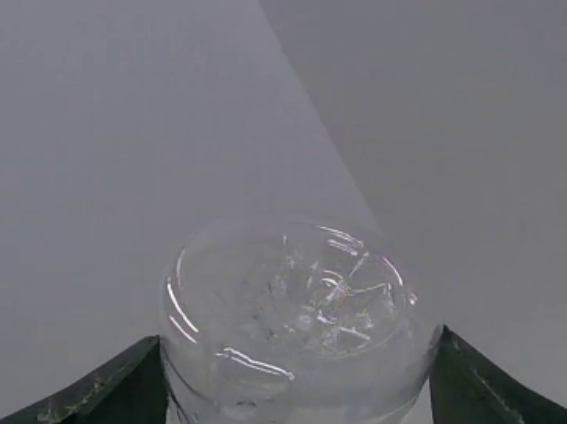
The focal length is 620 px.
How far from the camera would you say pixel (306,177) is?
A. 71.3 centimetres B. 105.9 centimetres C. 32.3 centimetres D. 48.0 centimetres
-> A. 71.3 centimetres
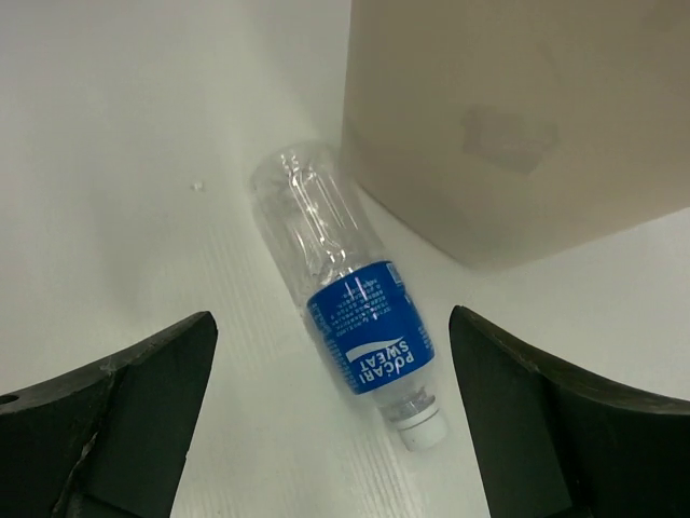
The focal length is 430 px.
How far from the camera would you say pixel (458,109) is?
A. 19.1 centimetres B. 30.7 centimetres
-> A. 19.1 centimetres
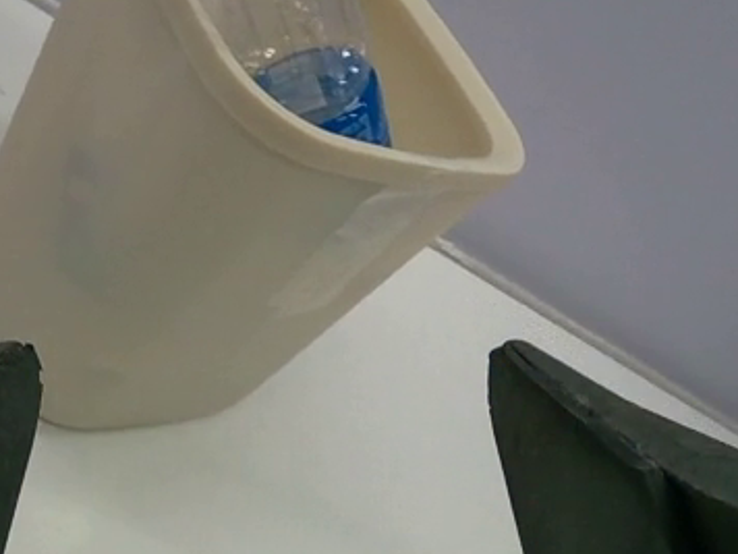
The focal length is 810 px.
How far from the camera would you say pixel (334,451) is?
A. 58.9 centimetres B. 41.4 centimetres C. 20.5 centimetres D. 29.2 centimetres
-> A. 58.9 centimetres
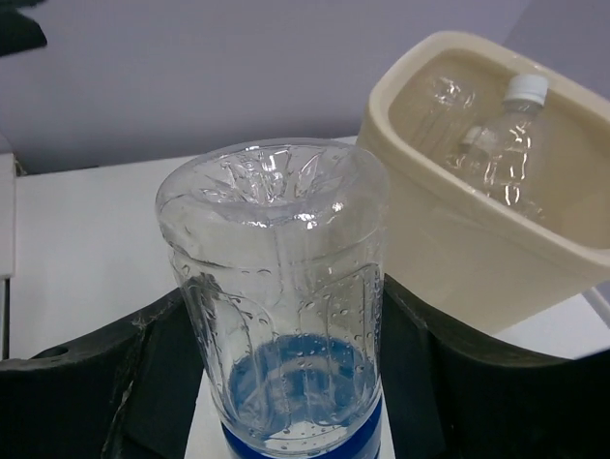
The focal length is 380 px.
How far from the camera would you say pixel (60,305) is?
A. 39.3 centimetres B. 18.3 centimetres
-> A. 39.3 centimetres
